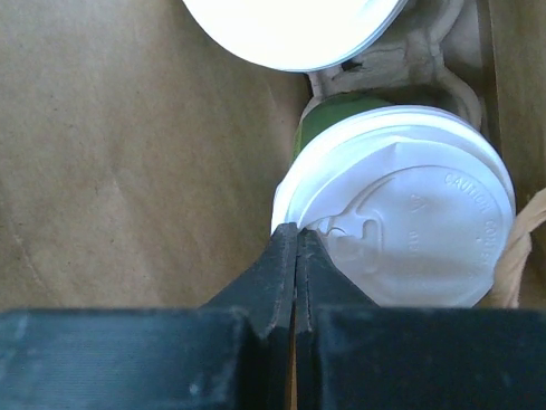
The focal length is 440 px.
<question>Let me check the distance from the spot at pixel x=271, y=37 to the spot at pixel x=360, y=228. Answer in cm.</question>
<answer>6.8 cm</answer>
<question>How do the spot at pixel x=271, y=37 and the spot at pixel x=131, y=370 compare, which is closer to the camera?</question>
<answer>The spot at pixel x=131, y=370</answer>
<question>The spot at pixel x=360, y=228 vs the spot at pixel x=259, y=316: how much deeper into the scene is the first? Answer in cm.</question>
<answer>6.8 cm</answer>
